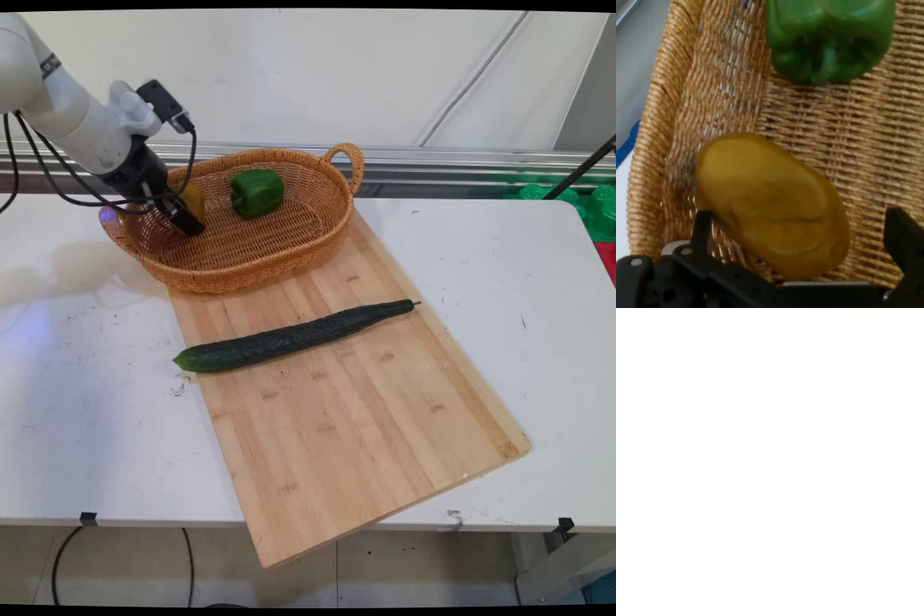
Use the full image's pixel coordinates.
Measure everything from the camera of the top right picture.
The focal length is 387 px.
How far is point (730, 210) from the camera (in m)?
0.189
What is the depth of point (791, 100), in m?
0.243
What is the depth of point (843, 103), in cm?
23.5
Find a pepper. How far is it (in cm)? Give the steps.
Position in the image: (829, 35)
Endpoints: (767, 42), (890, 42)
Size in pixels = 890 - 767 = 123 px
Real size ≈ 6.2 cm
Distance from the camera = focal length · real size / size in pixels = 387 · 6.2 / 123 = 19.5 cm
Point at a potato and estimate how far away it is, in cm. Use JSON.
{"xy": [772, 202], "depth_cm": 18.5}
